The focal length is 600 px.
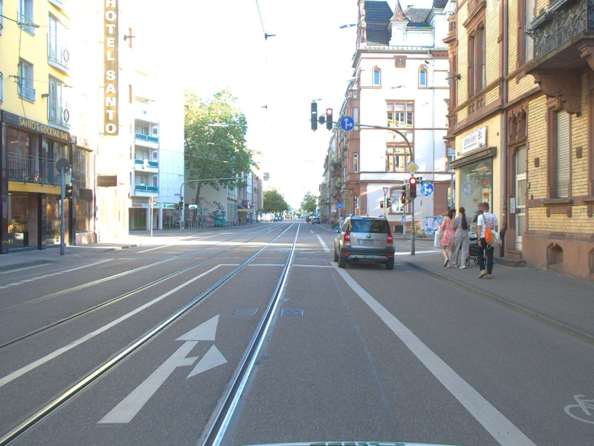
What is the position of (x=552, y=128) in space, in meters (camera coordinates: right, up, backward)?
(6.55, 2.31, -15.05)

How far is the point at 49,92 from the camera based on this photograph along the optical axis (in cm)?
2815

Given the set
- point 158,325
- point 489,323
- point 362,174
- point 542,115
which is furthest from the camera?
point 362,174

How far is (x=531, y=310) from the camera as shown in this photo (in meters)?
9.71

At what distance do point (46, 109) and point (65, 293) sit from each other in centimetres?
1853

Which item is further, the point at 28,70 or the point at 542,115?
the point at 28,70

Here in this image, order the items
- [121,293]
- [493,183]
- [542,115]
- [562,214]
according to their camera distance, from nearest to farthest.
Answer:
1. [121,293]
2. [562,214]
3. [542,115]
4. [493,183]

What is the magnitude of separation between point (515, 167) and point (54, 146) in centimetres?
2184

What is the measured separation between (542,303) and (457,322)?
2.61 meters

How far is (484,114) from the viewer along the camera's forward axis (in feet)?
65.3

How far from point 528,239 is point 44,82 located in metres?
21.9

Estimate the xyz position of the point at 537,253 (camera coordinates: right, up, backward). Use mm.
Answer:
(6178, -739, -15137)

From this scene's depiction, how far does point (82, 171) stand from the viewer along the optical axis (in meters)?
33.2

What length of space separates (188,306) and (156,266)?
8.49 m

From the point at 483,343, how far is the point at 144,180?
68785 millimetres

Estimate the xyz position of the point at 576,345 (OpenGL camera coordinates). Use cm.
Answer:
(352, -146, -740)

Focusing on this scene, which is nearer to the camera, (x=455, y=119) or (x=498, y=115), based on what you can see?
(x=498, y=115)

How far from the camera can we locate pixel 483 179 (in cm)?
2304

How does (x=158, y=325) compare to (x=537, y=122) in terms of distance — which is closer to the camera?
(x=158, y=325)

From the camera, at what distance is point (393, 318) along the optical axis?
902 cm

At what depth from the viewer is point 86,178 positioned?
3394cm

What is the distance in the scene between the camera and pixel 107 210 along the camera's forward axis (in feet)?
122

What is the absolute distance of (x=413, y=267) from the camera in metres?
20.0
